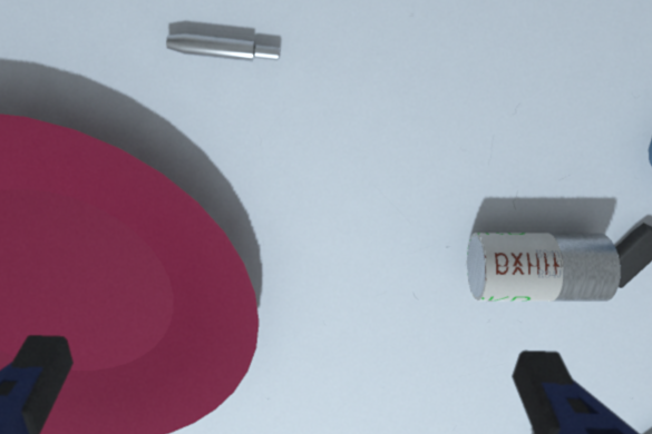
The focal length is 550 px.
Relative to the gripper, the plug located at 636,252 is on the right.
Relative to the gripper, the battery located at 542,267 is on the right.
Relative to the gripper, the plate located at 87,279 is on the left.
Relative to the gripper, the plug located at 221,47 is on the left.
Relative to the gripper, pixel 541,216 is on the right.
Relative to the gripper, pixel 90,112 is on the left.
